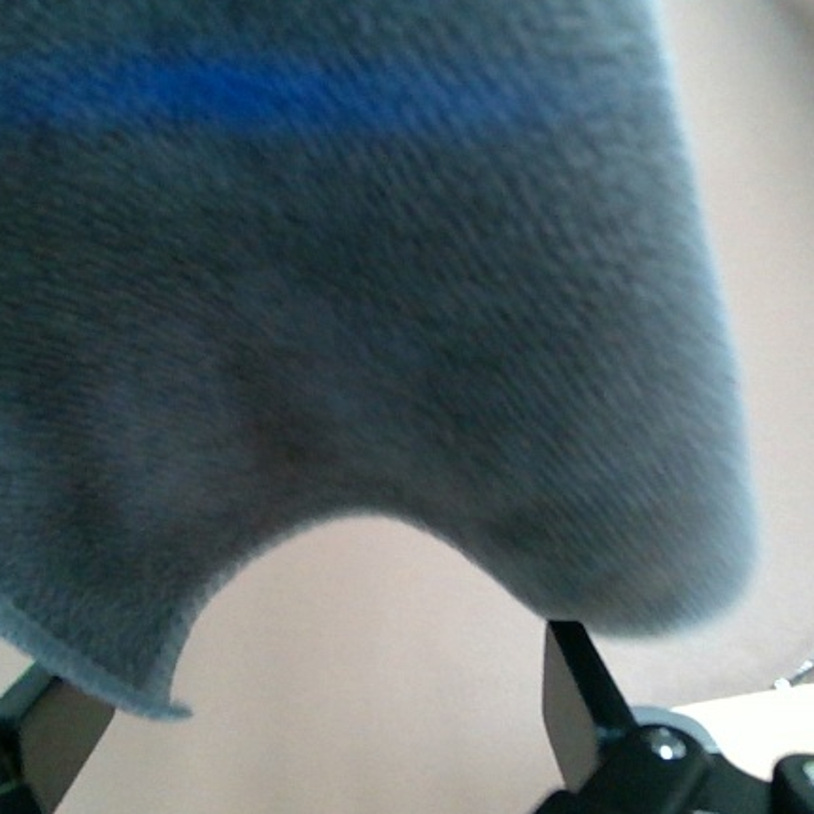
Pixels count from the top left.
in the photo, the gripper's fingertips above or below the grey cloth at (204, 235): Below.
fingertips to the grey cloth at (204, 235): 9.4 cm.
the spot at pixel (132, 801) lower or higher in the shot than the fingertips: Lower.
